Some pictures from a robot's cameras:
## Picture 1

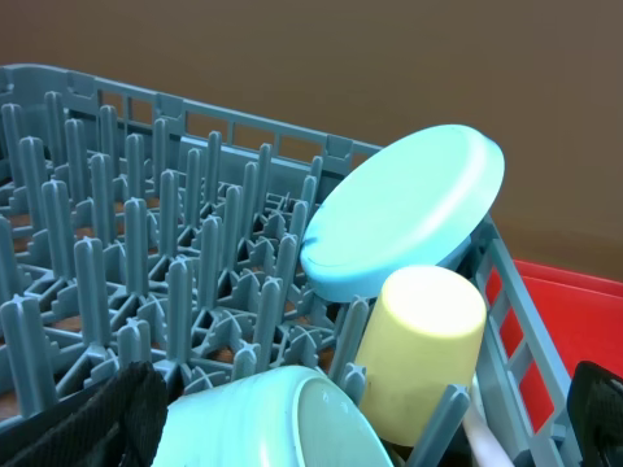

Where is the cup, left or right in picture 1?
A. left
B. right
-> B
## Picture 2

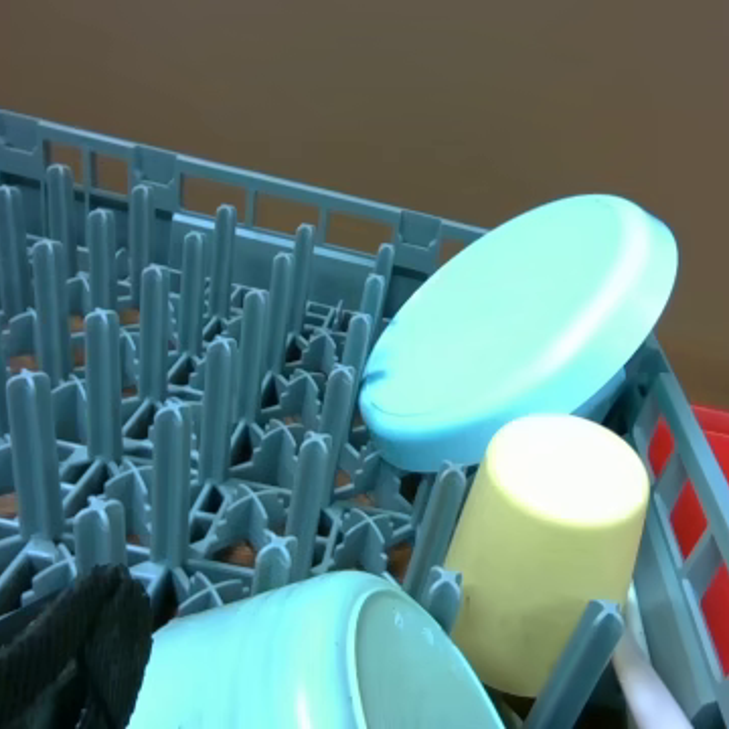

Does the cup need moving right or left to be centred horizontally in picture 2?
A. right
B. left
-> B
